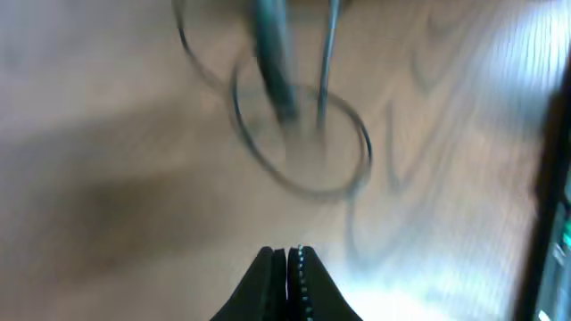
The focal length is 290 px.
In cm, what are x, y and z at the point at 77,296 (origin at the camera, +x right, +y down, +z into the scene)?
(-20.0, 12.9, 27.2)

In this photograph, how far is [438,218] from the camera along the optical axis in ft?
1.04

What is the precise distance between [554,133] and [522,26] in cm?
17.0

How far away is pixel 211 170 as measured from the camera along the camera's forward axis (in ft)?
1.05

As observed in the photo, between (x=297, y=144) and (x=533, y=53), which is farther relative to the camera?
(x=533, y=53)

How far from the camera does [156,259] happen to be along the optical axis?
0.940 ft

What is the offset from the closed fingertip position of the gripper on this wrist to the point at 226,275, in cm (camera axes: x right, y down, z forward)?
(-6.0, 8.0, 19.1)

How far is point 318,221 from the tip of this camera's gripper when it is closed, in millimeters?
219

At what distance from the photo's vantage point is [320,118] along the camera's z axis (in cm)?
34.9

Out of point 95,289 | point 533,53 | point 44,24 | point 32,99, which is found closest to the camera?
point 95,289

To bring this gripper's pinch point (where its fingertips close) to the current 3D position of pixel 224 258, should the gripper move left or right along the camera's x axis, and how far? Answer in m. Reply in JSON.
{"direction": "left", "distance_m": 0.063}

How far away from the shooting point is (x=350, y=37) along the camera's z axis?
39.1cm

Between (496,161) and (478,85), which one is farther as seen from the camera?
(478,85)

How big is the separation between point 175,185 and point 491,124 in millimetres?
387

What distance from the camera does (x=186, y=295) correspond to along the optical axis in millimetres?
278

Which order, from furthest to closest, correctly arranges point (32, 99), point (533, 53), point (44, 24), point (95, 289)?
point (533, 53)
point (44, 24)
point (32, 99)
point (95, 289)

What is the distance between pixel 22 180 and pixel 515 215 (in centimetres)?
53.9

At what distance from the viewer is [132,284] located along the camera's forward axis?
0.28 metres

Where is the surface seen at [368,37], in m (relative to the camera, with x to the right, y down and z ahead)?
(0.111, -0.167, 0.393)

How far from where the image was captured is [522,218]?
1.063 ft

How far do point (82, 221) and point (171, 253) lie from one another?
9.9 centimetres

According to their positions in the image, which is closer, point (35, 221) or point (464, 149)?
point (35, 221)

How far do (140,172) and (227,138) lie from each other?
3.94 inches

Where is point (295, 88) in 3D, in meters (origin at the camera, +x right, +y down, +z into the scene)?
(0.010, -0.089, 0.360)

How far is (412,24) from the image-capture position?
40.6 centimetres

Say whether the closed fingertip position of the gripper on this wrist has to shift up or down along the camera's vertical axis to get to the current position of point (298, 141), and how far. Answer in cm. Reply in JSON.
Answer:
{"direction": "up", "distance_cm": 5.6}

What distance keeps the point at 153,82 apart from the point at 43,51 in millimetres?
144
